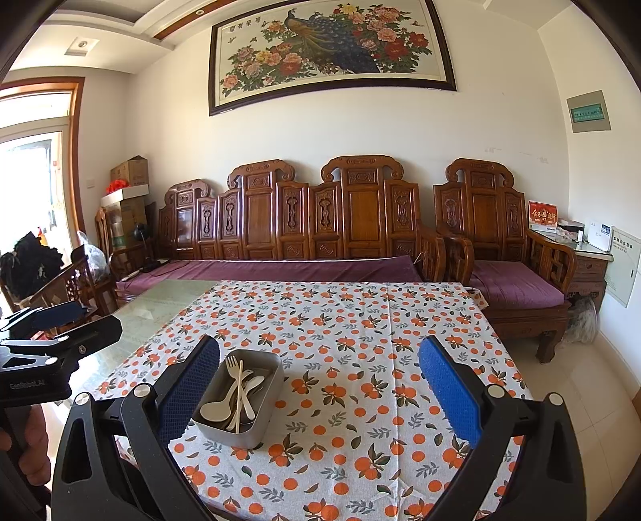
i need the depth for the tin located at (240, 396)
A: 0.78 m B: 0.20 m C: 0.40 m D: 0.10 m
C
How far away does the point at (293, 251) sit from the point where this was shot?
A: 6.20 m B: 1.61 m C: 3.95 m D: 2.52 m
B
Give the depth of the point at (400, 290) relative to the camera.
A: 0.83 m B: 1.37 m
A
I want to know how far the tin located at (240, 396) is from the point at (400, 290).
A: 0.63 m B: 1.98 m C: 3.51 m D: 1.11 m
A
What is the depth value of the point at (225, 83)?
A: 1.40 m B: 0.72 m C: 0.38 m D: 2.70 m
A
